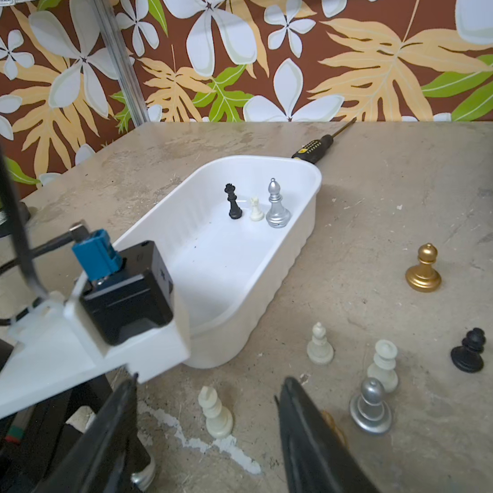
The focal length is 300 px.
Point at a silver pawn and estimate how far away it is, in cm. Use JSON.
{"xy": [367, 407], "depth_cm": 19.3}
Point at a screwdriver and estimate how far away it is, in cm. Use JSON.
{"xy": [317, 149], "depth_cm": 45.3}
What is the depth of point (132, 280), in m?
0.12
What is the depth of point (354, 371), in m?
0.23
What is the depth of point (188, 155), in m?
0.62
